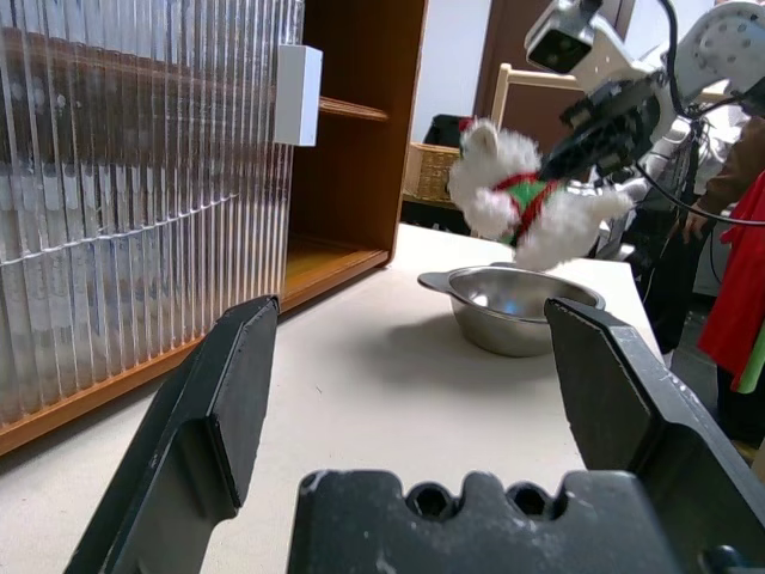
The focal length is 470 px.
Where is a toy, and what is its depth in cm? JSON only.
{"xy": [548, 220], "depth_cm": 33.9}
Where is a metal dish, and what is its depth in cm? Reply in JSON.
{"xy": [497, 299], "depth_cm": 41.0}
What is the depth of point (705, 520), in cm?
6.5
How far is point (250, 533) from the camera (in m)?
0.184
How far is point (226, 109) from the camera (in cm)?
25.5
